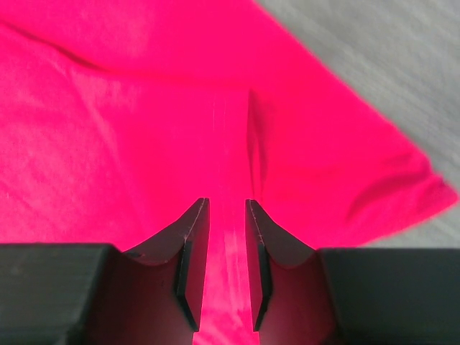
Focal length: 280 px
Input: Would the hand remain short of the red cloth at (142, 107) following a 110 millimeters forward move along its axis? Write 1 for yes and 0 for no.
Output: 0
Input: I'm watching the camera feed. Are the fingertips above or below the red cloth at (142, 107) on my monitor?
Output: below
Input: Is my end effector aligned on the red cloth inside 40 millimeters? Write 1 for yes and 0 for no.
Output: 0
